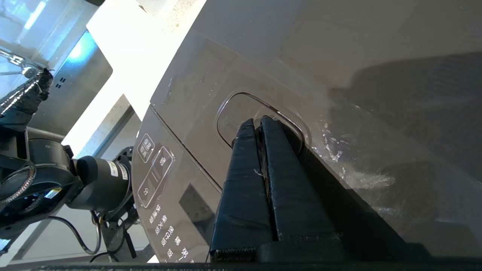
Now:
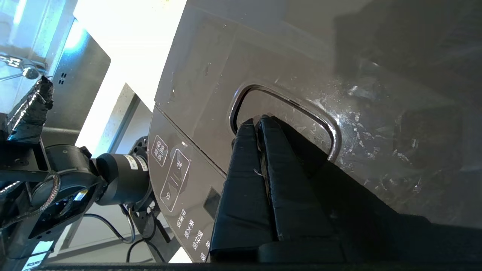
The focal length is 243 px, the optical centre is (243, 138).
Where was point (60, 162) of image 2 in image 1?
[39, 156]
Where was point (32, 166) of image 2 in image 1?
[11, 152]
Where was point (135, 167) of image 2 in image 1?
[115, 174]
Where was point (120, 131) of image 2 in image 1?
[107, 140]
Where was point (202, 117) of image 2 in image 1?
[191, 122]
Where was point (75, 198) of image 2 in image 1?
[46, 195]
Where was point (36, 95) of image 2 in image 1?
[34, 84]
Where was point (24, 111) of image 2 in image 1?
[18, 98]
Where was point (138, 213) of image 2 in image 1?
[107, 224]
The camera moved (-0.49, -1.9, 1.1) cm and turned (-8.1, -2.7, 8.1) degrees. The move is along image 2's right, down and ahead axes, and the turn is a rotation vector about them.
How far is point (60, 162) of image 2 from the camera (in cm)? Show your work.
Match in image 1: (39, 156)
Lens distortion: small
With the camera's turn undone = (39, 156) rotated by (8.1, 2.7, -8.1) degrees = (61, 148)
Disparity in y = 148 - 162 = -14 px
Pixels from centre = 148 - 138 = 10 px
Depth = (focal length * move down - pixels from centre * move ahead) / disparity = (243 * (-1.9) - 10 * 1.1) / (-14) = (-461.7 - 11) / (-14) = -472.7 / (-14) = 33.8 cm
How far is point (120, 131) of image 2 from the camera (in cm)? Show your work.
Match in image 1: (107, 140)
Lens distortion: small
With the camera's turn undone = (107, 140) rotated by (8.1, 2.7, -8.1) degrees = (120, 124)
Disparity in y = 124 - 131 = -7 px, too small to triangulate
Depth by eye ~ 68.7 cm
